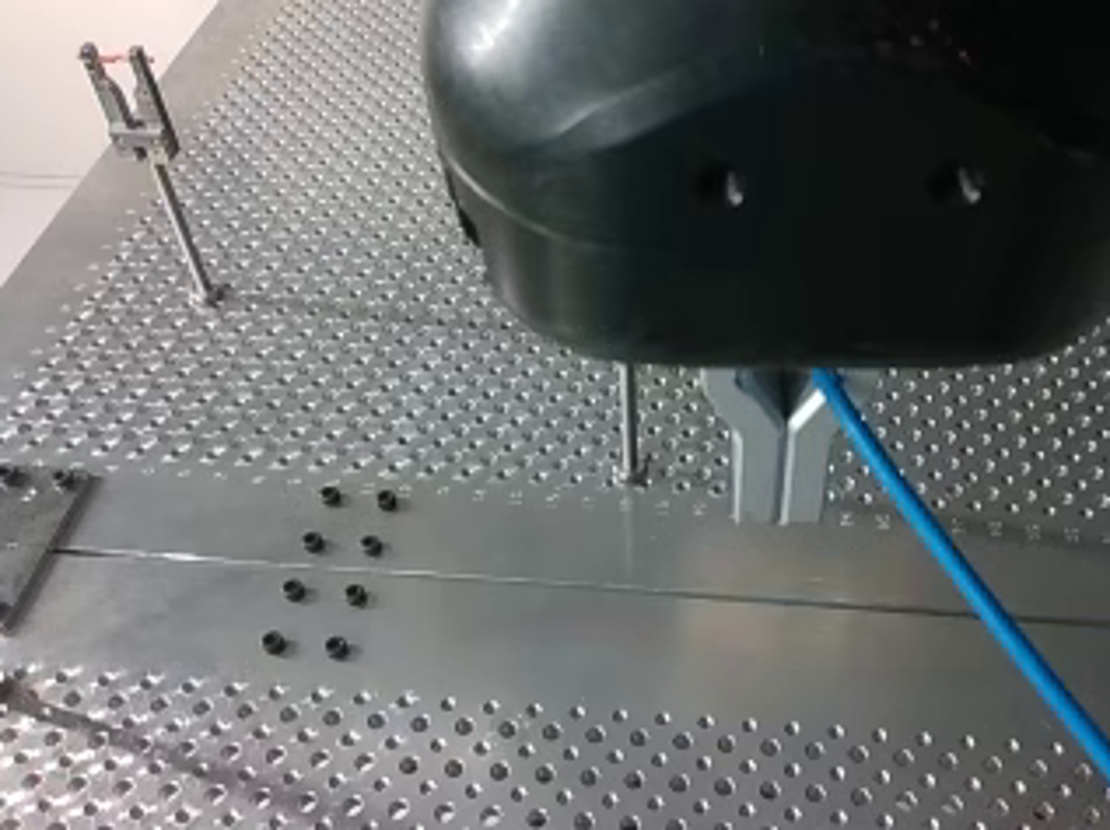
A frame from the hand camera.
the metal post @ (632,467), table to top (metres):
0.07
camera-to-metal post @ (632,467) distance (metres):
0.59
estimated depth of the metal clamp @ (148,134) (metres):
0.58
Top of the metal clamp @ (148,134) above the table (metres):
0.16
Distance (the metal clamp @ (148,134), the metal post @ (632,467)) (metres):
0.32
